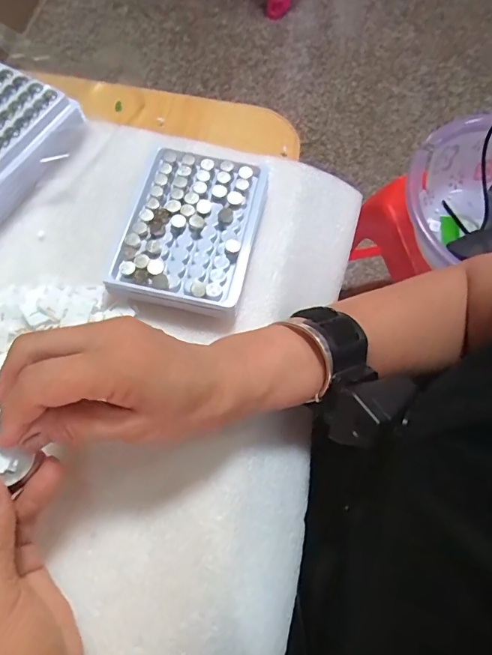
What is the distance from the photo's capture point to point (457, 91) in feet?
4.91

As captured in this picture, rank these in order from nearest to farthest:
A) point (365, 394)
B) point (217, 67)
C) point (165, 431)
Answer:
1. point (165, 431)
2. point (365, 394)
3. point (217, 67)

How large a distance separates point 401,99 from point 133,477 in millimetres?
1628

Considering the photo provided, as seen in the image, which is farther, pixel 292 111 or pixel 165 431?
pixel 292 111

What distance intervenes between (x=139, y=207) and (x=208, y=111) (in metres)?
0.16

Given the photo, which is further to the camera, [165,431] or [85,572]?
[85,572]

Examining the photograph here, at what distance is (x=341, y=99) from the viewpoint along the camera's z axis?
155.1 cm

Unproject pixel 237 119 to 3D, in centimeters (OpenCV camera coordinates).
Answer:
(-0.8, -20.1, 41.3)

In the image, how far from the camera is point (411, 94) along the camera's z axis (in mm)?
1475

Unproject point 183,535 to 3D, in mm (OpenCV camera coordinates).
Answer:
(-38, 127, 261)

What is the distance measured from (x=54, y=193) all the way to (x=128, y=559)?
0.931ft

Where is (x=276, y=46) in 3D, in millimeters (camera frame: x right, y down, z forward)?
(127, -1171, 1783)

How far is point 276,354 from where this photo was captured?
25.9cm

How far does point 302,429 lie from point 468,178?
0.59 meters

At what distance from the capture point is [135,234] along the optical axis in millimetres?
315

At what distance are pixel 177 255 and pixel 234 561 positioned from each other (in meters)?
0.21

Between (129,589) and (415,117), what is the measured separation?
5.394 ft

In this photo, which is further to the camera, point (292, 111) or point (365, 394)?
point (292, 111)

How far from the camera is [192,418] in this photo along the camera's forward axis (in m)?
0.22

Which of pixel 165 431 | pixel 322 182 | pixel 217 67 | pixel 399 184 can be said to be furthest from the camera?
pixel 217 67

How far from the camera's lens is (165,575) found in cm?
25.5

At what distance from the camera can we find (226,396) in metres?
0.23

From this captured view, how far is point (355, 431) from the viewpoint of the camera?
0.794 feet
